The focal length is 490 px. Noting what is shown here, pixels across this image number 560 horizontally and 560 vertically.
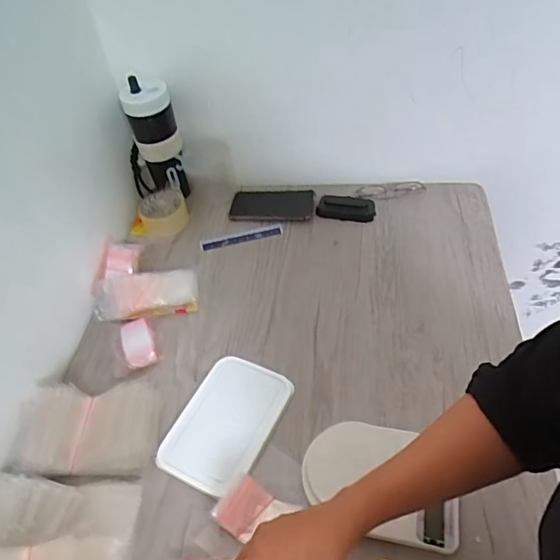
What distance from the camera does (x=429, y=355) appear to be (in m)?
0.72

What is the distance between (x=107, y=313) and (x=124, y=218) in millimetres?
416

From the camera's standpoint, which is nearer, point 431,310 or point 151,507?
point 151,507

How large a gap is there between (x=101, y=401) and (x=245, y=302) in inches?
10.46

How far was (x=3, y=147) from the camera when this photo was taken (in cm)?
98.6

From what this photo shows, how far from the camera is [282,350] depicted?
0.74m

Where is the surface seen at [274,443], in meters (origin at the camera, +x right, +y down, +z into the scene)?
(-0.007, 0.219, 0.660)

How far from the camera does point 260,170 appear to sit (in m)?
0.99

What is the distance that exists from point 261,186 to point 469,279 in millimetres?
450

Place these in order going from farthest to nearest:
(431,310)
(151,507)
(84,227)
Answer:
(84,227), (431,310), (151,507)

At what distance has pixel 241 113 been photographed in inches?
33.35

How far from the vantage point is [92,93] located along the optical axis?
2.950 ft

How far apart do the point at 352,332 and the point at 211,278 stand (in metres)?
0.26

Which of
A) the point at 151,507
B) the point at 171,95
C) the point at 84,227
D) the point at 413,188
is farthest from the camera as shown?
the point at 84,227

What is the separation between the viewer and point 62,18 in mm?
778

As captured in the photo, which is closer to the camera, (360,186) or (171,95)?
(171,95)

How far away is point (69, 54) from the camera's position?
83.6 cm

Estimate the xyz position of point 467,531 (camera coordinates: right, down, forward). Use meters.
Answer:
(0.215, 0.288, 0.564)

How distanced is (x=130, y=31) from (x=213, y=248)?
37.2 cm

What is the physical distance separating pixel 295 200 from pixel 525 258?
593mm

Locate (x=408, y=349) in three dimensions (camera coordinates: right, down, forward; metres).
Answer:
(0.190, 0.102, 0.729)

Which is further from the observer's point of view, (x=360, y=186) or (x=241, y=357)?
(x=360, y=186)

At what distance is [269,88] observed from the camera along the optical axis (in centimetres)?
76.6
